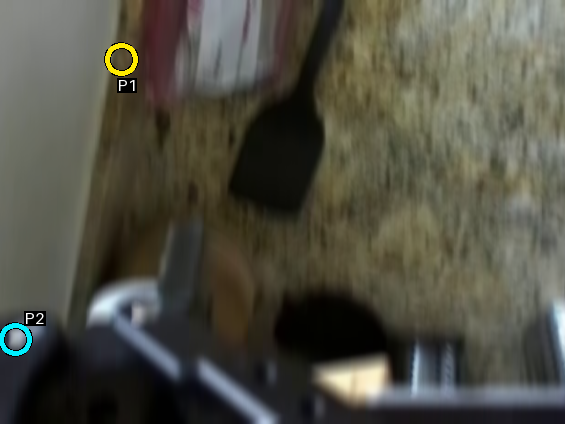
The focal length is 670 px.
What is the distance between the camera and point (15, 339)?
104 mm
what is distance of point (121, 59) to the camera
712 mm
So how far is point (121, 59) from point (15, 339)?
649 mm
